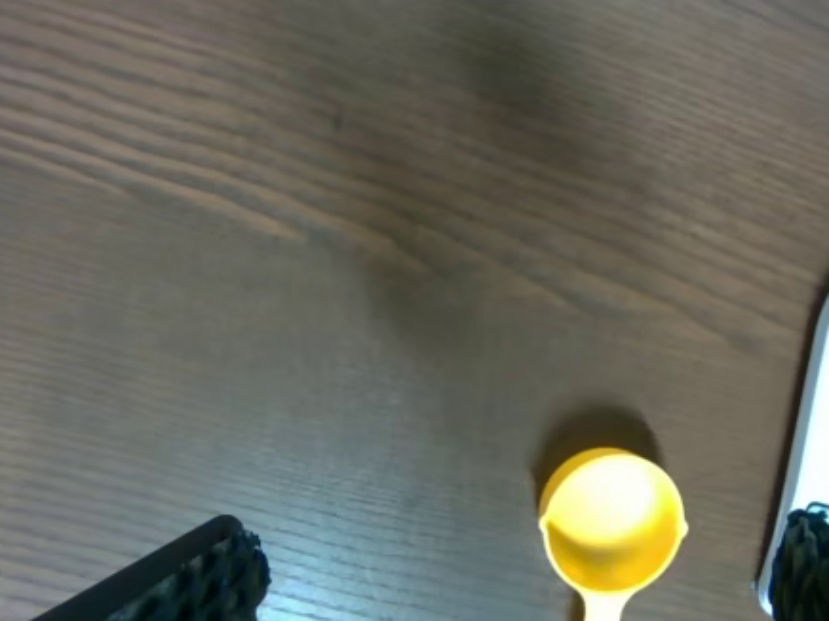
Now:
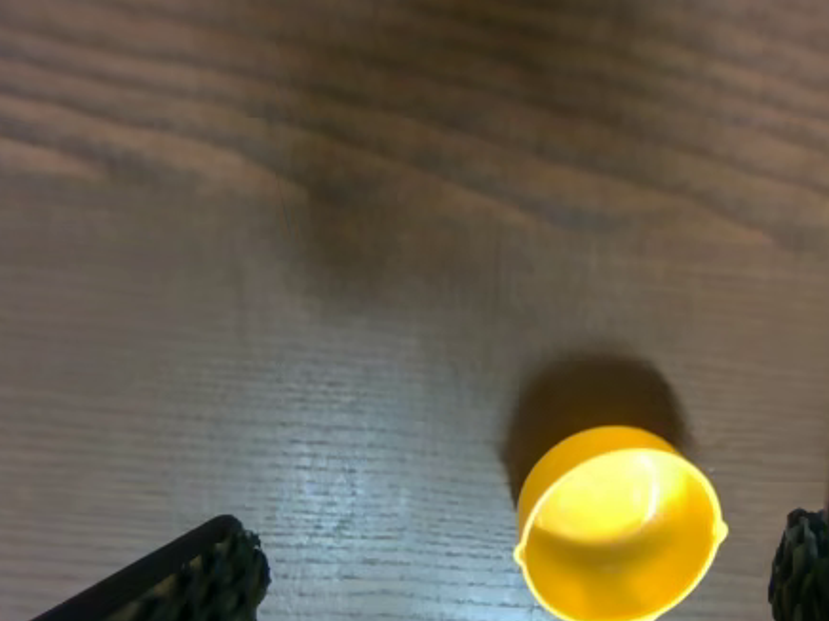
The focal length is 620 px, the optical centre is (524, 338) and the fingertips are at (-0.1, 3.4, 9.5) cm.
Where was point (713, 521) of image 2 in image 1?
[677, 520]
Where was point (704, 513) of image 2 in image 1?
[671, 514]
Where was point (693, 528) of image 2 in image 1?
[662, 528]
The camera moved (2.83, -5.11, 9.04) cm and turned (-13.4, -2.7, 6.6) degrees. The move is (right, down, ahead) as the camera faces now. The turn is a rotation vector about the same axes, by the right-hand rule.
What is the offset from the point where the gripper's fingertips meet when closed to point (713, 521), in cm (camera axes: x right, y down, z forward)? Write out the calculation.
Same point in image 1: (677, 520)
Lens distortion: small
Without the rotation = (677, 520) rotated by (13.4, 2.7, -6.6) degrees = (714, 352)
Parallax in y = 352 - 521 = -169 px
Pixels from centre = 352 - 338 = 14 px
Depth = (focal length * move down - pixels from centre * move ahead) / parallax = (620 * (-5.11) - 14 * 9.04) / (-169) = (-3168.2 - 126.56) / (-169) = -3294.76 / (-169) = 19.5 cm
Right of the camera = (x - centre x) * depth / focal length = (713 - 524) * 19.5 / 620 = 5.9 cm
Down from the camera = (y - centre y) * depth / focal length = (521 - 338) * 19.5 / 620 = 5.8 cm
From the fingertips = (right, down, depth) - fingertips = (5.9, 5.8, 19.5) - (-0.1, 3.4, 9.5) = (6.0, 2.4, 10.0) cm
Would the fingertips close on that exact spot? no
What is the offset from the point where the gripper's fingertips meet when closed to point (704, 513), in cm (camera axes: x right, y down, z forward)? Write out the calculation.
Same point in image 1: (671, 514)
Lens distortion: small
Without the rotation = (671, 514) rotated by (13.4, 2.7, -6.6) degrees = (707, 347)
Parallax in y = 347 - 513 = -166 px
Pixels from centre = 347 - 338 = 9 px
Depth = (focal length * move down - pixels from centre * move ahead) / parallax = (620 * (-5.11) - 9 * 9.04) / (-166) = (-3168.2 - 81.36) / (-166) = -3249.56 / (-166) = 19.6 cm
Right of the camera = (x - centre x) * depth / focal length = (704 - 524) * 19.6 / 620 = 5.7 cm
Down from the camera = (y - centre y) * depth / focal length = (513 - 338) * 19.6 / 620 = 5.5 cm
From the fingertips = (right, down, depth) - fingertips = (5.7, 5.5, 19.6) - (-0.1, 3.4, 9.5) = (5.8, 2.1, 10.1) cm
Would the fingertips close on that exact spot? no
